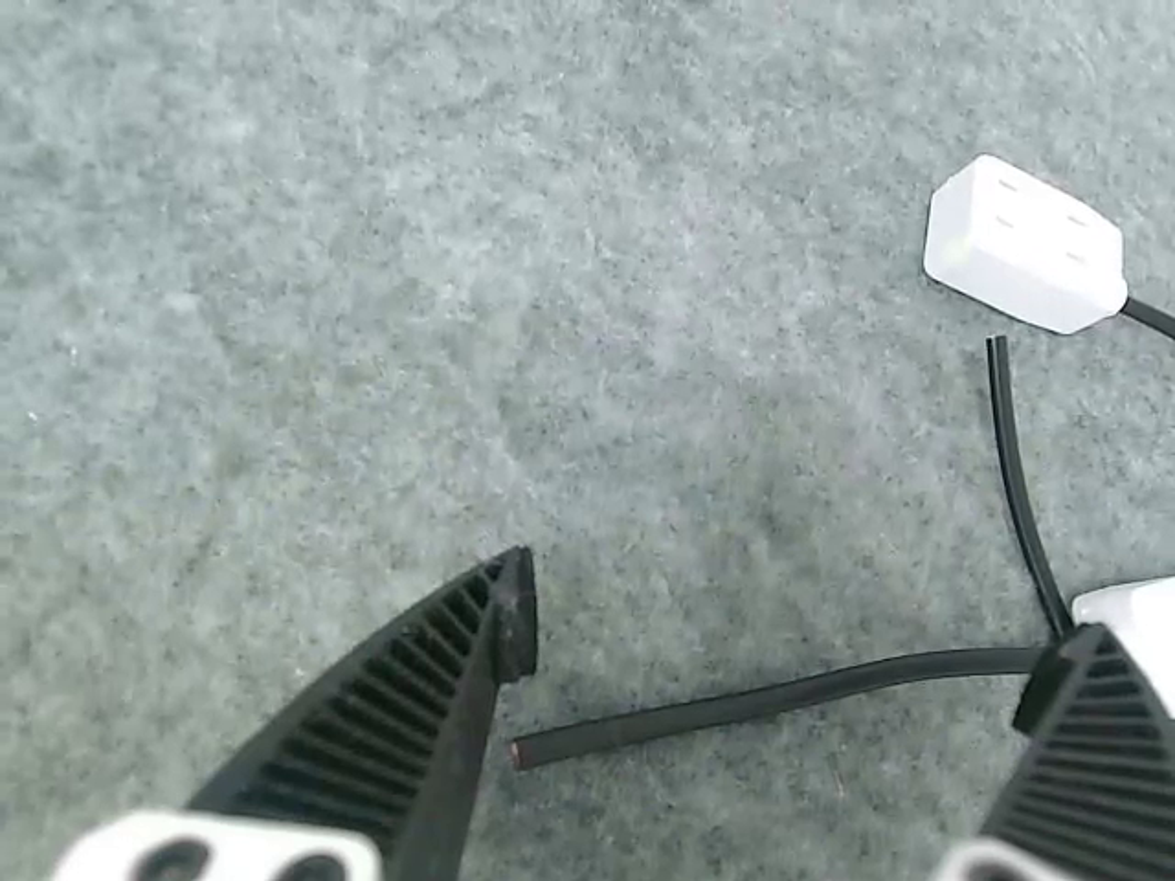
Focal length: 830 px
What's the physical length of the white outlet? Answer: 2.2 inches.
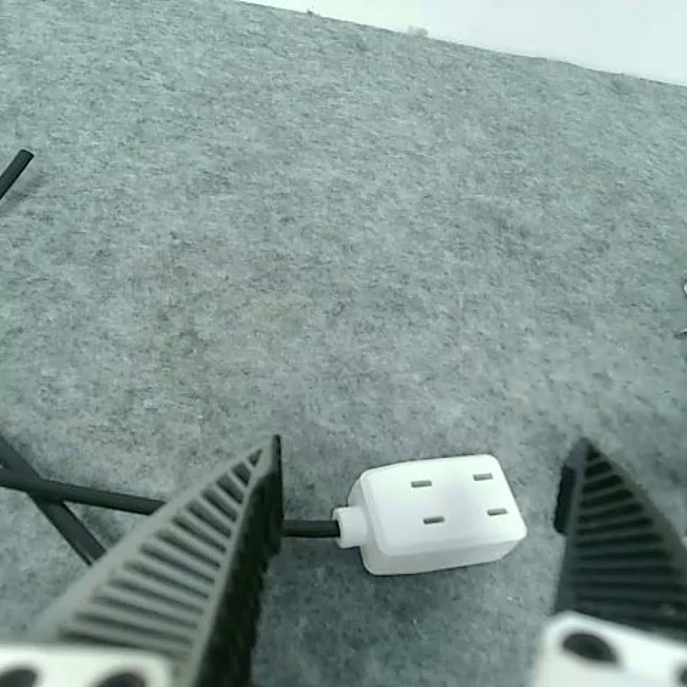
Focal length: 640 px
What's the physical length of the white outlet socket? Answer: 2.2 inches.
